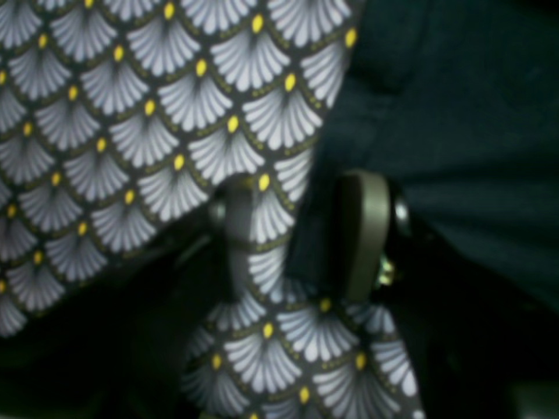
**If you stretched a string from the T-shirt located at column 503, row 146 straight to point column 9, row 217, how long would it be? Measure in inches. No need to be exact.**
~9in

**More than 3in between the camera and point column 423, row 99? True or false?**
true

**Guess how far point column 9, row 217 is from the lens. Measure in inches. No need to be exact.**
~6in

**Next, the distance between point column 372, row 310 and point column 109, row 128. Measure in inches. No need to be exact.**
~5in

